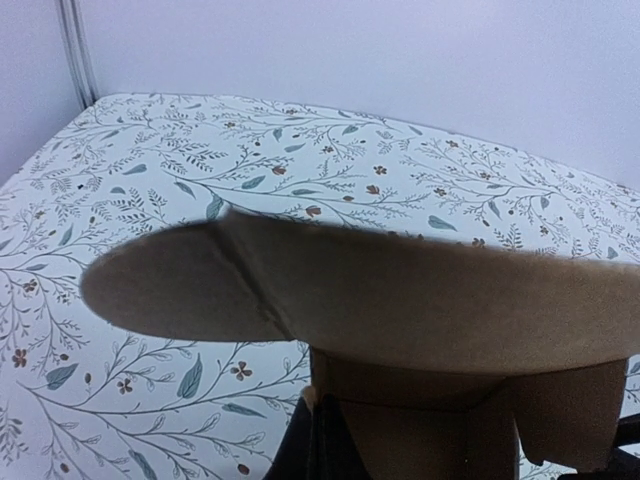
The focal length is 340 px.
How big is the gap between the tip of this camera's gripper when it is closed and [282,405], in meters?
0.131

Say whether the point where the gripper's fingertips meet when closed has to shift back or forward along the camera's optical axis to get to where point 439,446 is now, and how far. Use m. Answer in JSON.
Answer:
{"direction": "forward", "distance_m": 0.074}

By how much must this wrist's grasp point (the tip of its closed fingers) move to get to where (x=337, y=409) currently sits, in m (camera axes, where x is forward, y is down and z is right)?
(-0.010, -0.006, 0.005)

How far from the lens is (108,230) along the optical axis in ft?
0.975

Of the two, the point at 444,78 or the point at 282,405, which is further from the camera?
the point at 444,78

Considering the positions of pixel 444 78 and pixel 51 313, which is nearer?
pixel 51 313

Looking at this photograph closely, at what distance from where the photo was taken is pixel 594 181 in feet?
1.444

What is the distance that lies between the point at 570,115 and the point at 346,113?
0.356 meters

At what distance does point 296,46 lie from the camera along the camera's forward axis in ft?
1.414

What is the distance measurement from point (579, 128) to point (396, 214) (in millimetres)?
374

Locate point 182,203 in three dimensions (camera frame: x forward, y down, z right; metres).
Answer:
(0.329, -0.032, -0.137)

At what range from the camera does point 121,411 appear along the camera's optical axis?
0.187m

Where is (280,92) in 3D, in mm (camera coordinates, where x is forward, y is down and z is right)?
(487, -216, -56)

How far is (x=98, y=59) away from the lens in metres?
0.471

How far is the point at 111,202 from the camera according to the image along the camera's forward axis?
0.324 m

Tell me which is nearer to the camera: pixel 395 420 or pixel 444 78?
pixel 395 420

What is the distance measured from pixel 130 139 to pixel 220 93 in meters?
0.167

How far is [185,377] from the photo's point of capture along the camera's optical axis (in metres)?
0.212

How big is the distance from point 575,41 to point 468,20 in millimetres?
164

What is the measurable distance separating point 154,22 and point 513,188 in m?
0.578

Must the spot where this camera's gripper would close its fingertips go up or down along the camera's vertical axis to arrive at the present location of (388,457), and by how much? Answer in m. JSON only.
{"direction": "down", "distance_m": 0.078}

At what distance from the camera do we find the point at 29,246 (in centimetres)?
27.3

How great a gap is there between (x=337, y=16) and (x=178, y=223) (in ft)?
1.090

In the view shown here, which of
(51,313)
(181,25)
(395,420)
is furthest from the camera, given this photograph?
(181,25)

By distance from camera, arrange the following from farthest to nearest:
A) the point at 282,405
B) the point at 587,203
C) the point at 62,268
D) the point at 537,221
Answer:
the point at 587,203
the point at 537,221
the point at 62,268
the point at 282,405

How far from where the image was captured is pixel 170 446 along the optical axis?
177 millimetres

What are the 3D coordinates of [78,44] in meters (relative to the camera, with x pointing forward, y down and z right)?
(0.434, -0.335, -0.420)
